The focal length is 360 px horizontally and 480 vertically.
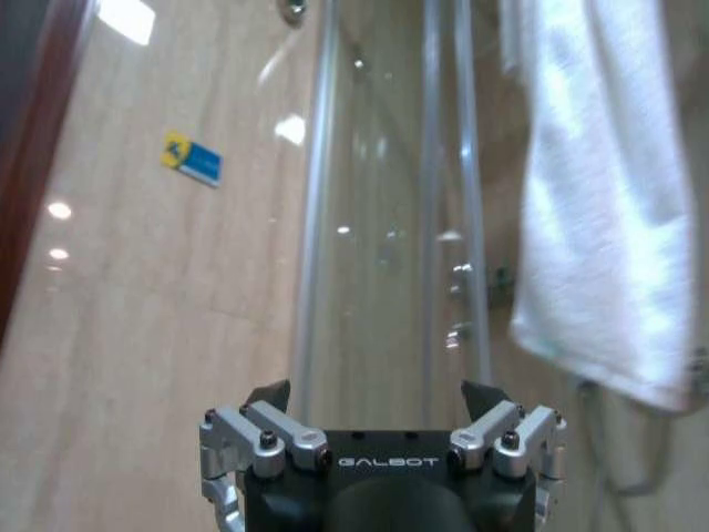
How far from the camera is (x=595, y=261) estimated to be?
417mm

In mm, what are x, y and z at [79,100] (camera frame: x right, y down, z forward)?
(-520, -242, 670)

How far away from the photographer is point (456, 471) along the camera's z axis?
0.12m

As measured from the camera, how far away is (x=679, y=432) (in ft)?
3.06

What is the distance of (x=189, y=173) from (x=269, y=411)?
0.75m

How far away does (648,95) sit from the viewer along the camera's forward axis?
0.45 m

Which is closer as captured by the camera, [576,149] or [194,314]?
[576,149]

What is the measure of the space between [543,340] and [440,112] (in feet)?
1.31

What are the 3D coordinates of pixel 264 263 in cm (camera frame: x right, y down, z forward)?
(-22.6, -1.8, 87.1)

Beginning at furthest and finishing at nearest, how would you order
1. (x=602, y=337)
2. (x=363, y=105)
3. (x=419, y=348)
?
(x=363, y=105)
(x=419, y=348)
(x=602, y=337)

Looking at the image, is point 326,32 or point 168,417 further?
point 326,32

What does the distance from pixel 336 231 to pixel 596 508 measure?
94.6 cm

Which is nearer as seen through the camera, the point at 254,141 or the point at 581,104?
the point at 581,104

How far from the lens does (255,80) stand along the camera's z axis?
0.93 m

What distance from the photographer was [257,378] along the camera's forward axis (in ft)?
2.66

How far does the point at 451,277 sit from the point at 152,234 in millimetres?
582

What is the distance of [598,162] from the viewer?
446mm

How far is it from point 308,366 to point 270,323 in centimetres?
11.8

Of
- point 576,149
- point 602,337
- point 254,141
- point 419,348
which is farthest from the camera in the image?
point 254,141

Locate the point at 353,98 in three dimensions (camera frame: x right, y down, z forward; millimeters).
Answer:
(-12, -390, 1076)

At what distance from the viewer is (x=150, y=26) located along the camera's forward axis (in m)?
0.77

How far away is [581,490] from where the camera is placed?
3.497ft

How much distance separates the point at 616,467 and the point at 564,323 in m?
0.86
